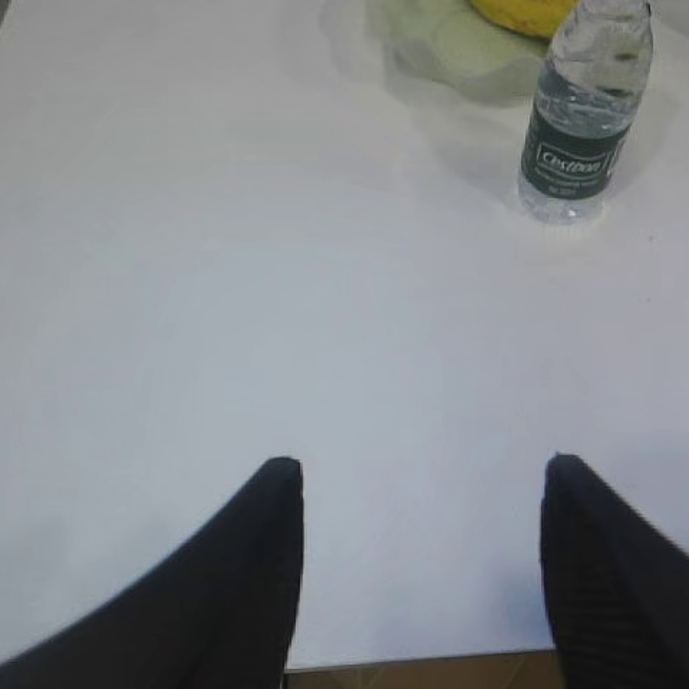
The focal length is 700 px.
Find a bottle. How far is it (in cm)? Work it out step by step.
Position in the image: (599, 58)
Edge pixels: (537, 92), (631, 122)
Apparent size = √((631 - 537)² + (122 - 92)²) = 99 px
Actual size ≈ 5.7 cm
Depth = focal length · actual size / apparent size = 700 · 5.7 / 99 = 40.3 cm
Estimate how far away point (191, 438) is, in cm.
40.3
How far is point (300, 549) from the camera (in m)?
0.12
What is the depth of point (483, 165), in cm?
51.3
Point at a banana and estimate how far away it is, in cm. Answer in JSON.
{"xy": [521, 22], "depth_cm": 55.9}
